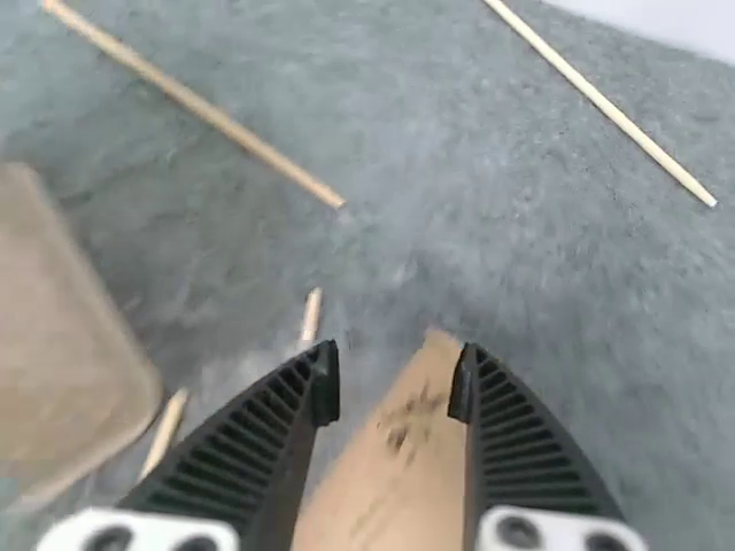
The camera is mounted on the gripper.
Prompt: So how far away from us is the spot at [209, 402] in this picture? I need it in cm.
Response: It's about 23.5 centimeters away.

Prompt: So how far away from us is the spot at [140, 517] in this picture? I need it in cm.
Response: About 7.1 centimeters.

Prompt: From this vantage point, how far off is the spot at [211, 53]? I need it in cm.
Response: Somewhere near 28.9 centimeters.

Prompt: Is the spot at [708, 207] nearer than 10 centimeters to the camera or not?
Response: Nope

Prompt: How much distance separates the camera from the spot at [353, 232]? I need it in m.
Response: 0.264 meters, roughly.

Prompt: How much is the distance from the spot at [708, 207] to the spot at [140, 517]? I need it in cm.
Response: That's roughly 31.2 centimeters.

